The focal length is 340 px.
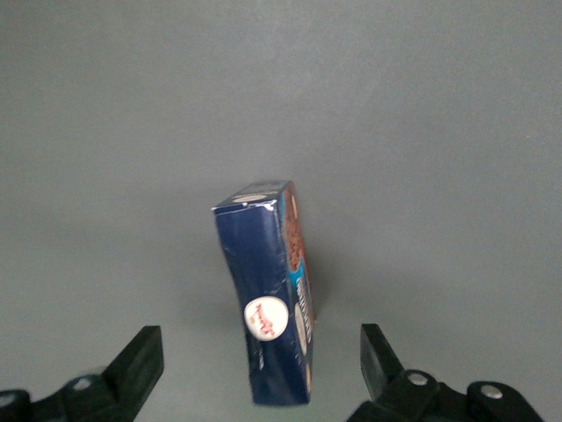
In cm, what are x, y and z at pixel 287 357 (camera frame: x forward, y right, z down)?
(17.3, 0.2, 7.2)

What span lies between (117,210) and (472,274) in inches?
13.47

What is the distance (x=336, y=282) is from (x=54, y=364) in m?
0.324

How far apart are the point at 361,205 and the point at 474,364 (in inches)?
7.44

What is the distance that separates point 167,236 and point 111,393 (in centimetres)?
24.1

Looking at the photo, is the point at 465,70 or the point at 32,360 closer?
the point at 465,70

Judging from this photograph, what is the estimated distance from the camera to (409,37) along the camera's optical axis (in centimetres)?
27.4

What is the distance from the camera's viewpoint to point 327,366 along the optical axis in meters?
0.341

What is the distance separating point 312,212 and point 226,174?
85 millimetres

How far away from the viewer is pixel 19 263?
35.3 cm

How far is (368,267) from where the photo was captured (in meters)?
0.320

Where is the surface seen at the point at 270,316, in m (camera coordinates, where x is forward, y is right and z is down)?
(0.169, -0.007, 0.050)

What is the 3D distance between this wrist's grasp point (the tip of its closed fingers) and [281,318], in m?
0.013

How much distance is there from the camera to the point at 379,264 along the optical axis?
1.044ft

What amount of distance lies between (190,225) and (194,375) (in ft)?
0.538

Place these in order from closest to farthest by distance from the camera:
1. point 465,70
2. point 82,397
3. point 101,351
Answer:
point 82,397 < point 465,70 < point 101,351

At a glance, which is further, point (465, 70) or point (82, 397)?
point (465, 70)

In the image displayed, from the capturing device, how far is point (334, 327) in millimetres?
333

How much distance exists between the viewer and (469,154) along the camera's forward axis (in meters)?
0.292

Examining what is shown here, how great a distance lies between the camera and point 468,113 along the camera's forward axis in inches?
11.20

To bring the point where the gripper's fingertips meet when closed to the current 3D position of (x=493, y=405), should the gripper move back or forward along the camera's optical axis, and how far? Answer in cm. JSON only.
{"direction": "back", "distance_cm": 7.6}

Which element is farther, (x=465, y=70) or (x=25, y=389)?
(x=25, y=389)

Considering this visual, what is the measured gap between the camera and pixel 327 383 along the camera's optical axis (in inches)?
13.59

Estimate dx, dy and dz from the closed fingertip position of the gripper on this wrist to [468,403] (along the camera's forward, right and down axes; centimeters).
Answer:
(-6.9, 6.4, 0.0)

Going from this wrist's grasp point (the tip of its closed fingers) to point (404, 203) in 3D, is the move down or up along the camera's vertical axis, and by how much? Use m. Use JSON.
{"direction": "up", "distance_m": 0.063}

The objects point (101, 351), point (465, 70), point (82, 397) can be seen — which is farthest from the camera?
point (101, 351)

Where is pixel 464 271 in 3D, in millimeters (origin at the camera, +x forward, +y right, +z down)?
(312, 166, 51)
